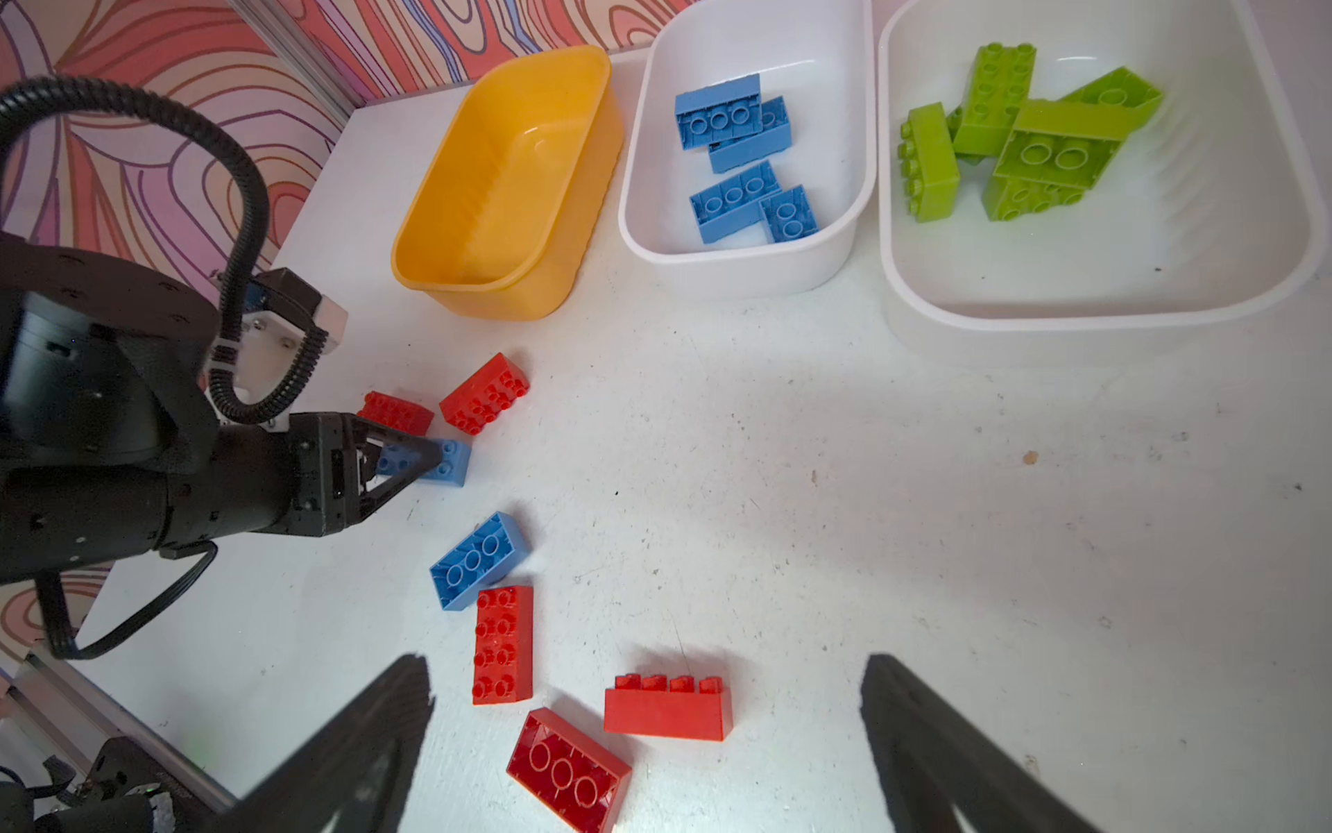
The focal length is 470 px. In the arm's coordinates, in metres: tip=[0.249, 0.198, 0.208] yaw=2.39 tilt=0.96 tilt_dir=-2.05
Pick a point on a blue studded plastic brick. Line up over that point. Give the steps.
Blue studded plastic brick: at (455, 462)
Going straight down, the gripper lands at: (759, 659)
Offset right in the image ≈ -0.214 m
Offset up in the image ≈ 0.128 m
Image right, in the arm's axes = (cos(yaw), sin(yaw)) = (cos(2.39), sin(2.39)) = (-0.731, 0.683)
Image up, in the arm's axes = (-sin(yaw), cos(yaw)) = (-0.683, -0.731)
Move = offset right * image right + offset up * image up = -0.214 * (-0.731, 0.683) + 0.128 * (-0.683, -0.731) = (0.069, -0.240) m
Goal = tip + move = (0.249, 0.198) + (0.069, -0.240) = (0.318, -0.042) m
Length of the move = sqrt(0.069^2 + (-0.240)^2) = 0.250 m
Already lined up (within 0.02 m)? 0.250 >= 0.02, so no
